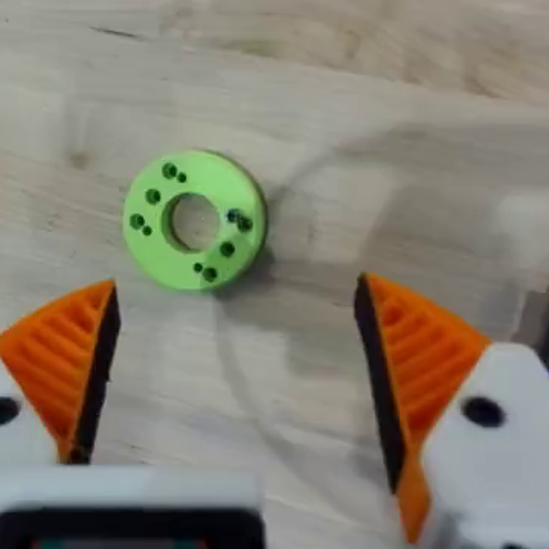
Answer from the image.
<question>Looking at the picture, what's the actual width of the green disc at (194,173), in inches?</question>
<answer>3.6 in</answer>
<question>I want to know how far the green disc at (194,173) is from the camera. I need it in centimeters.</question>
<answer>34.1 cm</answer>
